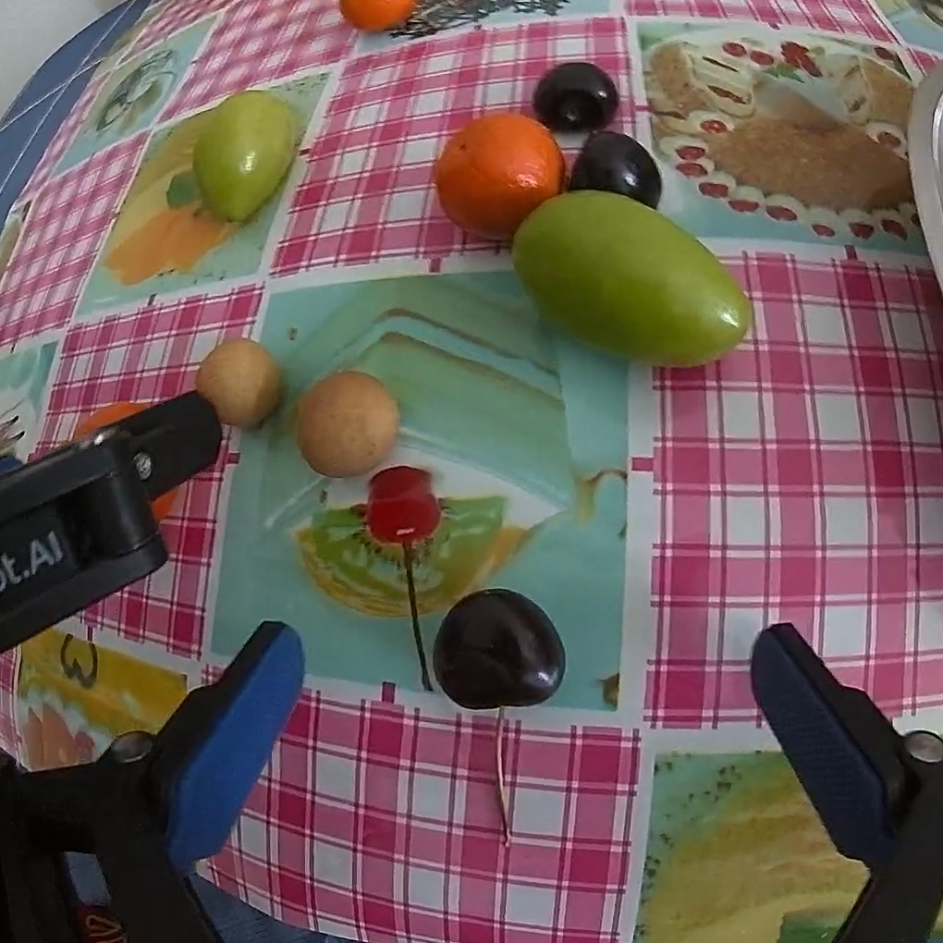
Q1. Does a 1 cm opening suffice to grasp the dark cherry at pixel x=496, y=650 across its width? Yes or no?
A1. no

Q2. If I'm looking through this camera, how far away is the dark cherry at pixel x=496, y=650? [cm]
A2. It's roughly 10.9 cm from the lens.

